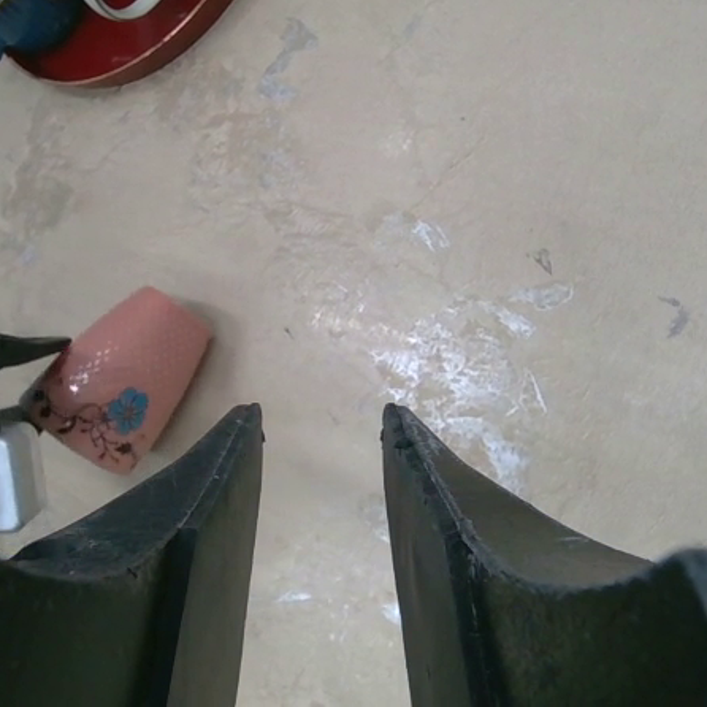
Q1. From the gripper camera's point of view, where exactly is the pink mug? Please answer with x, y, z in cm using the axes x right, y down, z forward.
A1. (-13.1, 3.7, 40.6)

